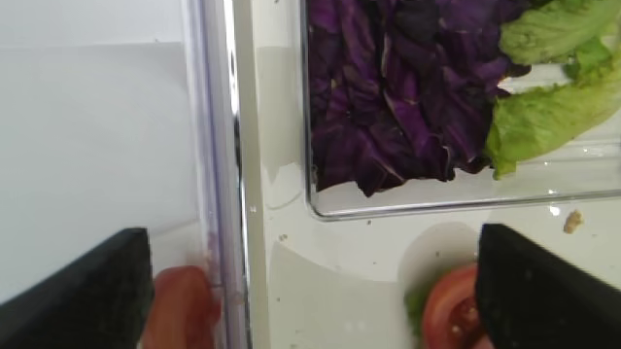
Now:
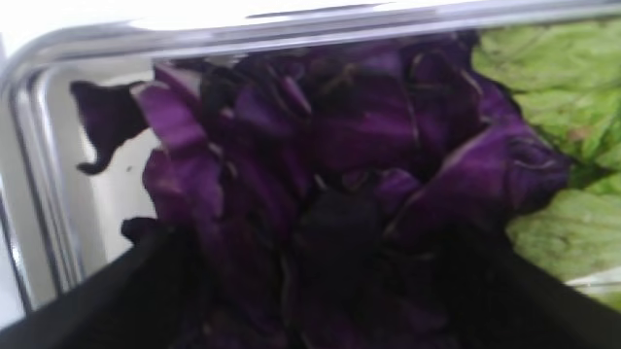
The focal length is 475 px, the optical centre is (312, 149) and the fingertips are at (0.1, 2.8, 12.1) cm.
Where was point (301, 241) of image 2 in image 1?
[398, 22]
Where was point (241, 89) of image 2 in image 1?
out of view
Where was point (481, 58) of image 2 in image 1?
out of view
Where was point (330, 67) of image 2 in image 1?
out of view
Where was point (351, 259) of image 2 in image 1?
[420, 39]
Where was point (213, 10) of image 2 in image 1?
out of view
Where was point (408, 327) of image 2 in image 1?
[445, 86]
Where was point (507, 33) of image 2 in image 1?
out of view
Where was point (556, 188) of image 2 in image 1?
[523, 10]
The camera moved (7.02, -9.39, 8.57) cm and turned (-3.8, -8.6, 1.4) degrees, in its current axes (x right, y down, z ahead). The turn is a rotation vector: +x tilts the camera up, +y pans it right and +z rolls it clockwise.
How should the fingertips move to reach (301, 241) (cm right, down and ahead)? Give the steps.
Same point in image 1: (398, 22)
Lens distortion: small
With the camera's turn undone = (398, 22) rotated by (3.8, 8.6, -1.4) degrees = (473, -21)
Parallax in y = -21 - 241 = -262 px
Pixels from centre = -21 - 149 = -170 px
Depth = (focal length × move down - pixels from centre × move ahead) / parallax = (475 × (-9.39) - (-170) × 8.57) / (-262) = (-4460.25 - (-1456.9)) / (-262) = -3003.35 / (-262) = 11.5 cm
Right of the camera = (x - centre x) × depth / focal length = (301 - 312) × 11.5 / 475 = -0.3 cm
Down from the camera = (y - centre y) × depth / focal length = (241 - 149) × 11.5 / 475 = 2.2 cm
From the fingertips = (right, down, depth) - fingertips = (-0.3, 2.2, 11.5) - (0.1, 2.8, 12.1) = (-0.4, -0.6, -0.6) cm
Between the fingers? yes
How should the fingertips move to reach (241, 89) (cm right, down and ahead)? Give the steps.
Same point in image 1: out of view, so can't triangulate
Depth by eye ≈ 10.5 cm
Right of the camera = (x - centre x) × depth / focal length = (241 - 312) × 10.5 / 475 = -1.6 cm
Down from the camera = (y - centre y) × depth / focal length = (89 - 149) × 10.5 / 475 = -1.3 cm
From the fingertips = (right, down, depth) - fingertips = (-1.6, -1.3, 10.5) - (0.1, 2.8, 12.1) = (-1.7, -4.1, -1.6) cm
Between the fingers? no
